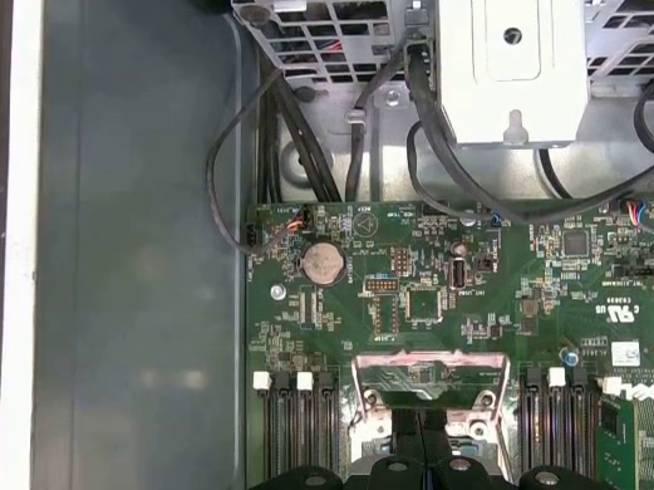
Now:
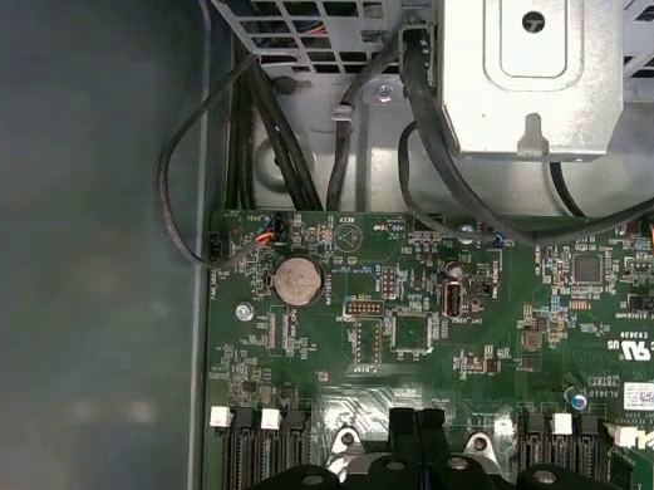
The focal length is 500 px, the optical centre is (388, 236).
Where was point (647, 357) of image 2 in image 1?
[631, 319]
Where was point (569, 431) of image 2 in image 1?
[563, 383]
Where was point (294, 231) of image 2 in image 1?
[318, 221]
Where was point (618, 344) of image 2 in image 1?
[605, 309]
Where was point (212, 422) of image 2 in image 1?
[255, 385]
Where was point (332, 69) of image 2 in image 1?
[346, 79]
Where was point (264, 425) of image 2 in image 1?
[299, 386]
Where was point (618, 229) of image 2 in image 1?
[601, 207]
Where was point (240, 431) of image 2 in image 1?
[279, 392]
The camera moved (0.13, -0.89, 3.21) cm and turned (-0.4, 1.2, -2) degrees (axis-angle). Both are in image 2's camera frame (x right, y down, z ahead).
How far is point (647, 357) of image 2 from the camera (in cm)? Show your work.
Match in image 1: (631, 319)
Lens distortion: small
Corrected for the turn = (631, 319) rotated by (0.4, -1.2, 2) degrees = (615, 323)
Shift in y = 323 - 357 = -34 px
Pixels from centre = 323 - 236 = 87 px
Depth = (focal length * move down - pixels from centre * move ahead) / shift = (500 * (-0.89) - 87 * 3.21) / (-34) = (-445 - 279.27) / (-34) = -724.27 / (-34) = 21.3 cm
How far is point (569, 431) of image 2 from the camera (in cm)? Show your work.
Match in image 1: (563, 383)
Lens distortion: small
Corrected for the turn = (563, 383) rotated by (0.4, -1.2, 2) degrees = (546, 384)
Shift in y = 384 - 431 = -47 px
Pixels from centre = 384 - 236 = 148 px
Depth = (focal length * move down - pixels from centre * move ahead) / shift = (500 * (-0.89) - 148 * 3.21) / (-47) = (-445 - 475.08) / (-47) = -920.08 / (-47) = 19.6 cm
